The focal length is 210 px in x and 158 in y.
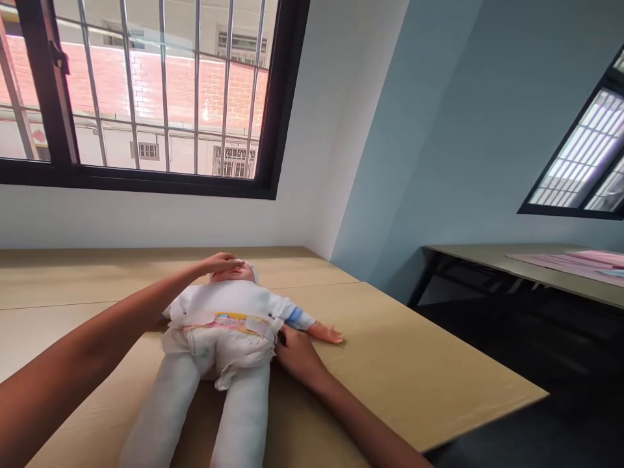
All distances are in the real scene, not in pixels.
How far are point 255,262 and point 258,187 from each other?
1.316ft

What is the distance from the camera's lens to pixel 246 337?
28.8 cm

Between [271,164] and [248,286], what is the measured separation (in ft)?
2.164

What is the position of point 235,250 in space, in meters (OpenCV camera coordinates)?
(-0.336, 0.097, 0.902)

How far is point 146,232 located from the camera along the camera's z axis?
2.389ft

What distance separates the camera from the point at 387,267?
117.6cm

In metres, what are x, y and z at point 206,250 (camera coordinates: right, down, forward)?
(-0.463, 0.097, 0.866)

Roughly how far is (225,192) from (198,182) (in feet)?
0.366

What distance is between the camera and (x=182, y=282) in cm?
29.5

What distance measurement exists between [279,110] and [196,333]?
934 mm

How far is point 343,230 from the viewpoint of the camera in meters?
0.885

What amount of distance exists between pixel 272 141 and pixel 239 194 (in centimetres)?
29.5

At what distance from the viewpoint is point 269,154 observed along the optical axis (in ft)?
2.679

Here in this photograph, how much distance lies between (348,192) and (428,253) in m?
0.984

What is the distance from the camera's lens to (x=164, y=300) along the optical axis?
25.7cm

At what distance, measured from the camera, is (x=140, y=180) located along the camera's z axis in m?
0.647

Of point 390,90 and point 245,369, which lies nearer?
point 245,369

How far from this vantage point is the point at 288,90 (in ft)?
2.426

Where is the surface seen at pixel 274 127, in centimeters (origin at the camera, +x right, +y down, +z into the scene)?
(-13.9, -53.4, 78.4)
